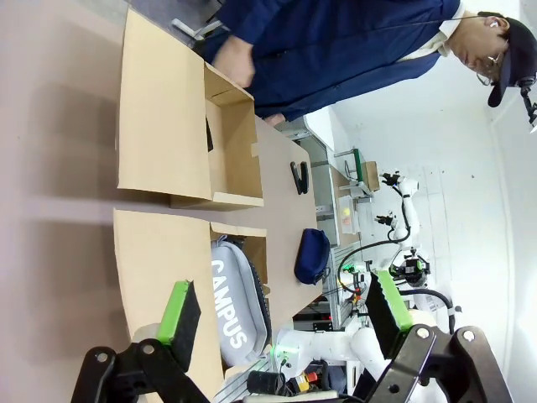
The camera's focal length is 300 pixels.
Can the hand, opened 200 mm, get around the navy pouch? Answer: yep
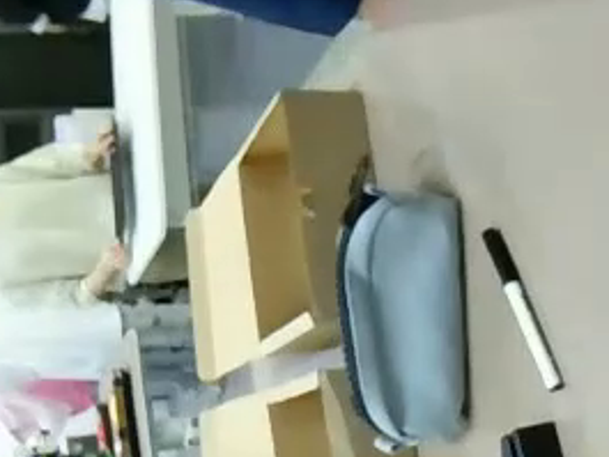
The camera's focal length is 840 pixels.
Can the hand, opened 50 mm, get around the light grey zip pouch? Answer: nope
